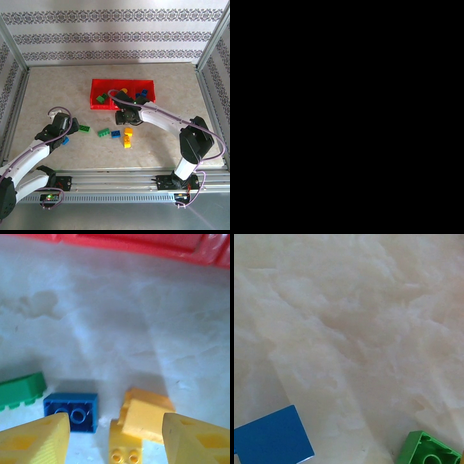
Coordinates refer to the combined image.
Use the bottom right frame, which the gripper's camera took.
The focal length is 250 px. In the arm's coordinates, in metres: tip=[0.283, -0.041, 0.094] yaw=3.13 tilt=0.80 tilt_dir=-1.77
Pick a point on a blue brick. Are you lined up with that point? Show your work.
Blue brick: pixel (270, 443)
Going straight down, the gripper lands at: (317, 455)
Offset right in the picture ≈ -0.026 m
Offset up in the picture ≈ 0.006 m
Picture right, in the arm's axes = (cos(yaw), sin(yaw)) = (cos(3.13), sin(3.13)) = (-1.000, 0.012)
Picture up, in the arm's axes = (-sin(yaw), cos(yaw)) = (-0.012, -1.000)
Move = offset right × picture right + offset up × picture up = -0.026 × (-1.000, 0.012) + 0.006 × (-0.012, -1.000) = (0.026, -0.006) m
New position = tip + move = (0.283, -0.041) + (0.026, -0.006) = (0.309, -0.047) m
Distance to move = √(0.026² + (-0.006)²) = 0.027 m
Lined up (within 0.02 m)? 0.027 ≥ 0.02, so no
